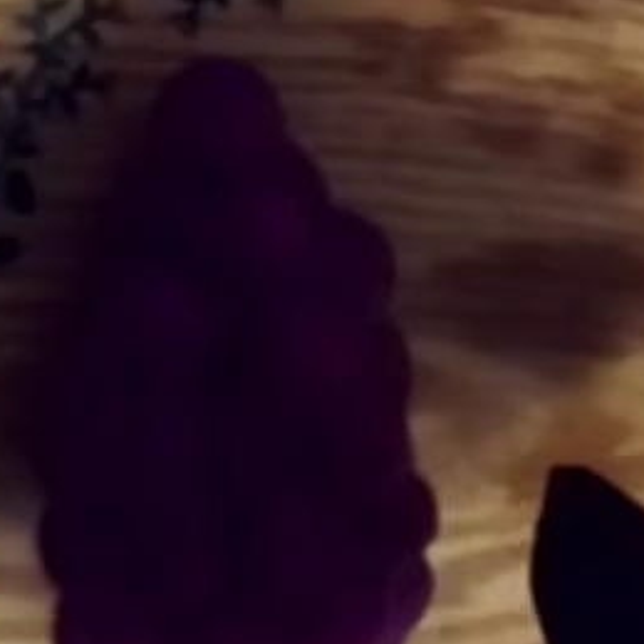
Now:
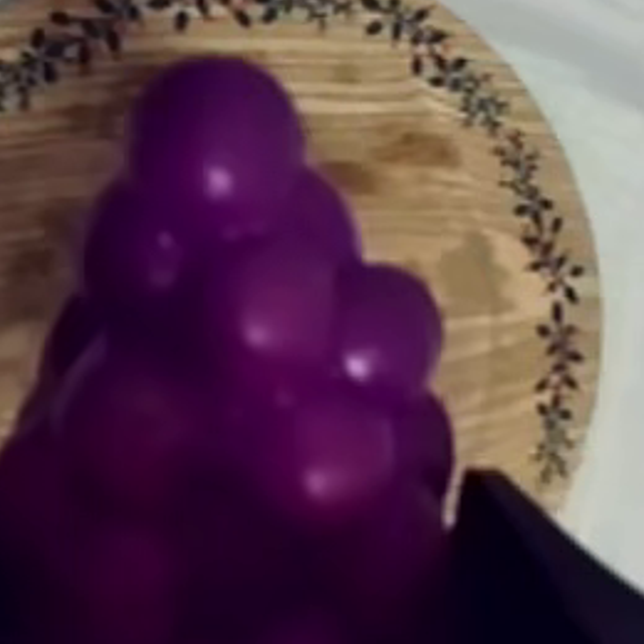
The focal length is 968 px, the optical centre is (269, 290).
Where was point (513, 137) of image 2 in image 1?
out of view
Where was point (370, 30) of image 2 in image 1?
out of view
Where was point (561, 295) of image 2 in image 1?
out of view
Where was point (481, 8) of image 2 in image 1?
out of view
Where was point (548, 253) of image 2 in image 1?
out of view
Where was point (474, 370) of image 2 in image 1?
out of view
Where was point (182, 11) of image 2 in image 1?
out of view
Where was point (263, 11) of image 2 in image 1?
out of view
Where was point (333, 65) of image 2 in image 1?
out of view
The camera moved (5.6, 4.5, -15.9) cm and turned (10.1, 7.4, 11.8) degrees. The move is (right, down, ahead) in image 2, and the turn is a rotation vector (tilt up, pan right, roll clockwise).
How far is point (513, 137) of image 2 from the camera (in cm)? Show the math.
Match in image 1: out of view, so can't triangulate
Estimated depth ≈ 36.3 cm
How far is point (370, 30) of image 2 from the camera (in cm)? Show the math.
Match in image 1: out of view, so can't triangulate
Estimated depth ≈ 34.1 cm
